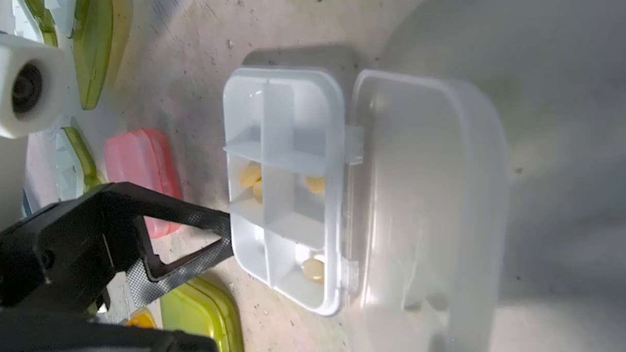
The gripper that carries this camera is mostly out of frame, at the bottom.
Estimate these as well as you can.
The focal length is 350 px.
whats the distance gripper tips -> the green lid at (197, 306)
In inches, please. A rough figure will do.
It's 5 inches.

